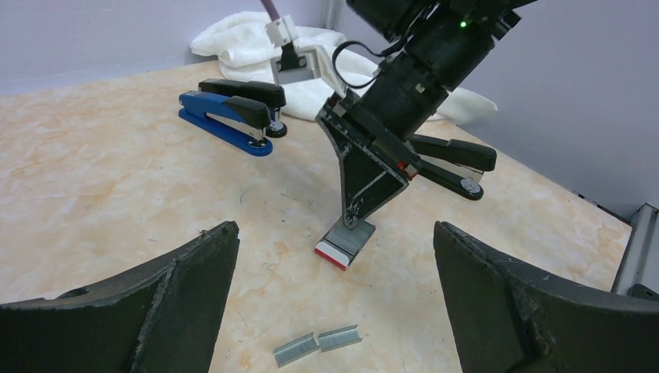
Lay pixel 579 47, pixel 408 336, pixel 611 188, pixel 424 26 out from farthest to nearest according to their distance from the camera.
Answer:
pixel 611 188 > pixel 579 47 > pixel 408 336 > pixel 424 26

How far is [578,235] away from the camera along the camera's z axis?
0.454 m

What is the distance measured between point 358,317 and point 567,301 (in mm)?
264

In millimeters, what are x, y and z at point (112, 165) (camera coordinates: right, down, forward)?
(-263, -25, 393)

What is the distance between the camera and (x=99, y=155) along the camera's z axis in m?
0.400

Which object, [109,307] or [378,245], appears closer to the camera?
[109,307]

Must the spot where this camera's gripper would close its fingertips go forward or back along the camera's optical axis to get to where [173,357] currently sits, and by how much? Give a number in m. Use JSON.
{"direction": "back", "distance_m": 0.059}

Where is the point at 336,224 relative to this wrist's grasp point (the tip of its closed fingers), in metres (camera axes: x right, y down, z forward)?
(0.001, 0.023, 0.227)

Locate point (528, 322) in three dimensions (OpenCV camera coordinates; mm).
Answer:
(45, 31, 77)

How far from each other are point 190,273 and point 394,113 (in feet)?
0.724

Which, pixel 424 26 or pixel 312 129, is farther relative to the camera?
pixel 312 129

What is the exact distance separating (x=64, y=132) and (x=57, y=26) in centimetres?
18.1

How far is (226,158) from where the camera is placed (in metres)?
0.437

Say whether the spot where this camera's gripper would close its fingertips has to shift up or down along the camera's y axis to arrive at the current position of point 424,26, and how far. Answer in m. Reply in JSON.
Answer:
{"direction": "up", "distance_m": 0.146}

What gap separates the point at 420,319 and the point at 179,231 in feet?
0.836

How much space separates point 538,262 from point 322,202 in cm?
27.2

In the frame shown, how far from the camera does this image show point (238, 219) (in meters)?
0.367

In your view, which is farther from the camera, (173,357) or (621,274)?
(621,274)

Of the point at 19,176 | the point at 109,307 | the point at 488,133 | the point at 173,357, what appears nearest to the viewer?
the point at 109,307

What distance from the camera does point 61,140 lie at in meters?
0.408

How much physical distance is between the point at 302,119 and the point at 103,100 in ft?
0.954

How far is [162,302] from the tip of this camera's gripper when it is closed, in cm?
7.9

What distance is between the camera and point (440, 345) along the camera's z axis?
0.303 m

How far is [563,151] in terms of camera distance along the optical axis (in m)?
0.582

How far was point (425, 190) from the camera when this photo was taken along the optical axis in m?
0.464

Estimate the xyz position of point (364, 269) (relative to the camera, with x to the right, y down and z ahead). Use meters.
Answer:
(0.030, 0.086, 0.350)

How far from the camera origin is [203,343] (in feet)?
0.361
